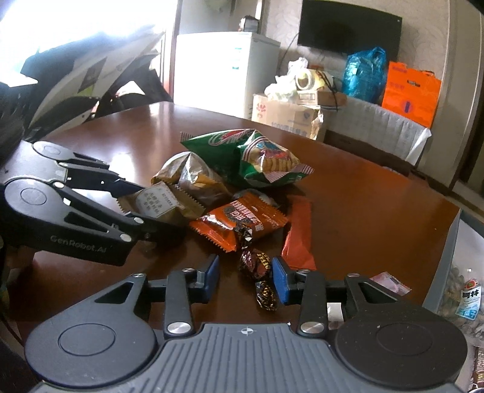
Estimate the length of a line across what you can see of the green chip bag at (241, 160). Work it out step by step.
Real span ≈ 6.8 cm
Edges: (228, 182), (260, 132)
Span in pixels = √((260 - 228)² + (182 - 132)²) = 59 px
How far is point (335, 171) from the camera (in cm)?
34.7
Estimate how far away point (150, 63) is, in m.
0.957
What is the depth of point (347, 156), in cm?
41.6
